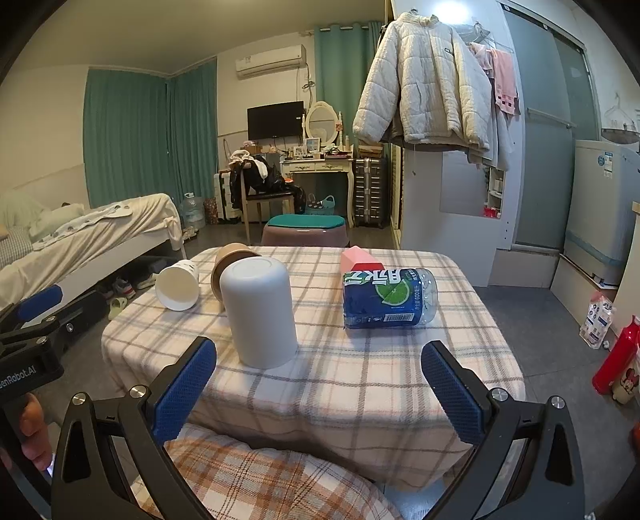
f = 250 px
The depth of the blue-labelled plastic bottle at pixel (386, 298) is 26.2 centimeters.
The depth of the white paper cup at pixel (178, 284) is 32.7 centimeters.
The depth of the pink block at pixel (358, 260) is 33.2 centimeters.
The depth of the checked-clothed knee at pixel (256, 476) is 17.1 centimeters.
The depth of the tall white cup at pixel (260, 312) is 21.4 centimeters.
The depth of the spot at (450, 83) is 75.2 centimeters.
